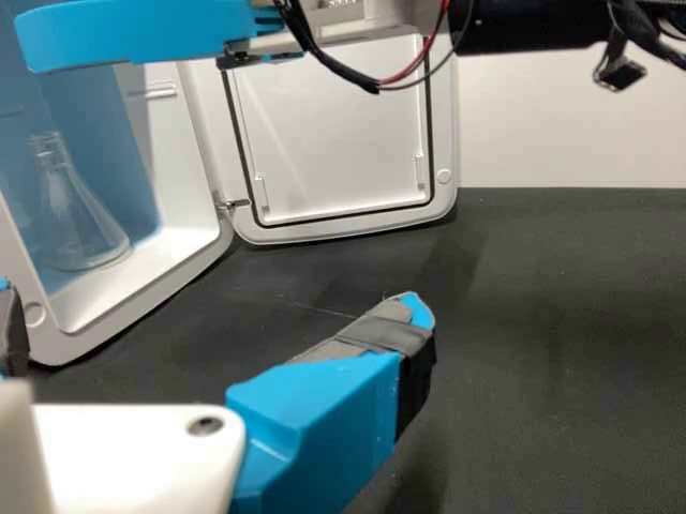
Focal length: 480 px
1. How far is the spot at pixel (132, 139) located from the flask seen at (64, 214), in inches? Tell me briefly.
Looks like 4.5 in.
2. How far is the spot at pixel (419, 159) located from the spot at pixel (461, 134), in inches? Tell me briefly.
Looks like 5.8 in.
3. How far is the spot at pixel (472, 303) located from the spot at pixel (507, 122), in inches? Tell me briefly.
Looks like 12.4 in.
